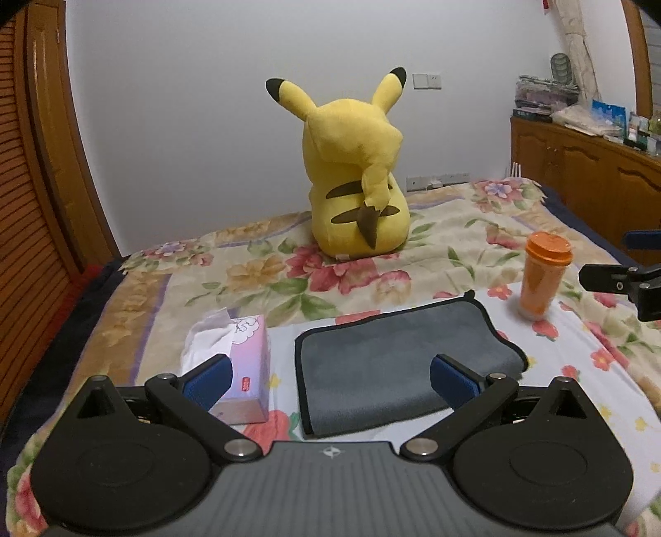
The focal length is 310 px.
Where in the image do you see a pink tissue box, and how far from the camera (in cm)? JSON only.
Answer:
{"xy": [244, 368], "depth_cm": 36.1}

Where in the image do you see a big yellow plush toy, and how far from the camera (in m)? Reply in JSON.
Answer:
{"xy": [355, 178], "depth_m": 0.629}

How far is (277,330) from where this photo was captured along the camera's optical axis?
51.0cm

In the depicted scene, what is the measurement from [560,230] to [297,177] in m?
1.30

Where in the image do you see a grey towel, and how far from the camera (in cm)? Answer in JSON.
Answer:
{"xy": [397, 364], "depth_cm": 40.1}

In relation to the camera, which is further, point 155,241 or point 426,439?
point 155,241

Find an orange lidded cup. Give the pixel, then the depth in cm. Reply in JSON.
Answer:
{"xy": [541, 277], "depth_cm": 39.6}

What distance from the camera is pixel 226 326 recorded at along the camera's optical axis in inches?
16.67

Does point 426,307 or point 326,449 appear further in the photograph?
point 426,307

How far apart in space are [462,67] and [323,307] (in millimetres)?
1674

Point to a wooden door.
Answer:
[60,162]

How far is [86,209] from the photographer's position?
1268mm

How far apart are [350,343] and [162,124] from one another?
1.57m

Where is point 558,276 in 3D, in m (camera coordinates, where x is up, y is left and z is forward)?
(0.014, -0.347, 0.383)

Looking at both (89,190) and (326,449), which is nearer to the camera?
(326,449)

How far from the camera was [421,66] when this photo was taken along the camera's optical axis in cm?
131.6

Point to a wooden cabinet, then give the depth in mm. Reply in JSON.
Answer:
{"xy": [587, 174], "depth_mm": 1054}

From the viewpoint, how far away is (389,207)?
0.66 m

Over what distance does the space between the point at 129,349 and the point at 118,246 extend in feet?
4.95

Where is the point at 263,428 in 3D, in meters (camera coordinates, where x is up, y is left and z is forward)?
(-0.178, 0.089, 0.349)

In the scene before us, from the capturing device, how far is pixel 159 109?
123.2 cm

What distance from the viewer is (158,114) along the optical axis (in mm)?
1243

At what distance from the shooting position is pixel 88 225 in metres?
1.28
